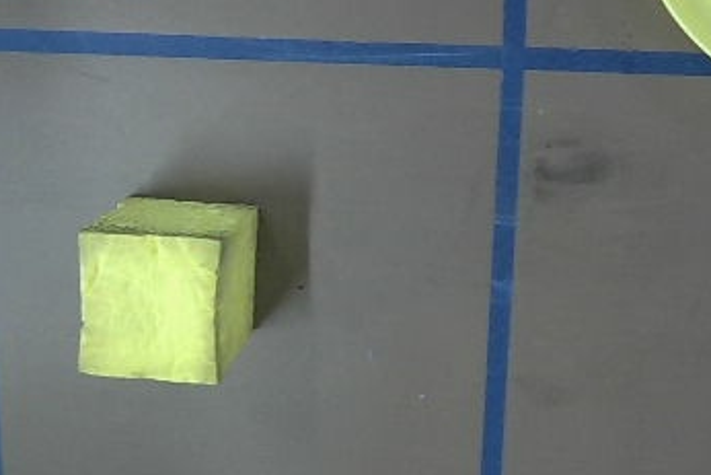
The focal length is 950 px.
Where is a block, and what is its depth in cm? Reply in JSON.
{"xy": [167, 268], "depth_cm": 37.5}
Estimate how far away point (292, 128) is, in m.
0.421
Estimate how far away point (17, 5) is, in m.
0.414
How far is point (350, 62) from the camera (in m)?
0.413
